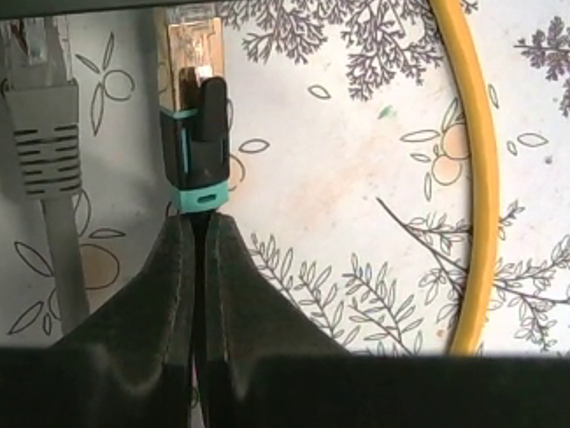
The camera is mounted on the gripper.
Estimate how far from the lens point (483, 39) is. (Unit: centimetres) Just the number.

16.9

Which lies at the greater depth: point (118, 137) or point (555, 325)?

point (555, 325)

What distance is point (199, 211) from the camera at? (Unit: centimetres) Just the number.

13.8

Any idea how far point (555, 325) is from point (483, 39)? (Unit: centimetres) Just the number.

8.9

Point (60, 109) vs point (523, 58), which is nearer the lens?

point (60, 109)

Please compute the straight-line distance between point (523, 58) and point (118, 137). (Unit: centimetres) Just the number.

10.2

